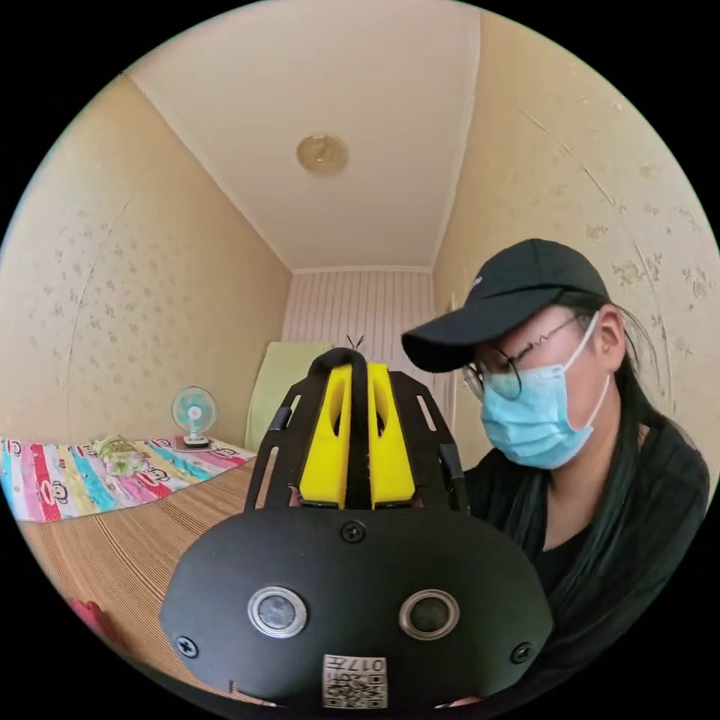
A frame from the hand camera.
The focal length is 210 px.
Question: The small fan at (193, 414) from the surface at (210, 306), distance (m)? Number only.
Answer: 0.93

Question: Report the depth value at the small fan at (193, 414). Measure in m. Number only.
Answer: 1.21

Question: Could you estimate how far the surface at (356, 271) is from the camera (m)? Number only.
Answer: 2.65

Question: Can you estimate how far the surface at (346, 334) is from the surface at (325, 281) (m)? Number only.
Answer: 0.82

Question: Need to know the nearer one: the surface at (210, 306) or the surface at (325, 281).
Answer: surface at (210, 306)

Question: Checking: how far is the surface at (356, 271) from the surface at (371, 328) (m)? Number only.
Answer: 0.83

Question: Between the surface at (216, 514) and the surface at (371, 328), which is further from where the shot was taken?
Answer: surface at (371, 328)

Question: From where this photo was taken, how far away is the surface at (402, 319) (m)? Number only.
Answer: 2.52

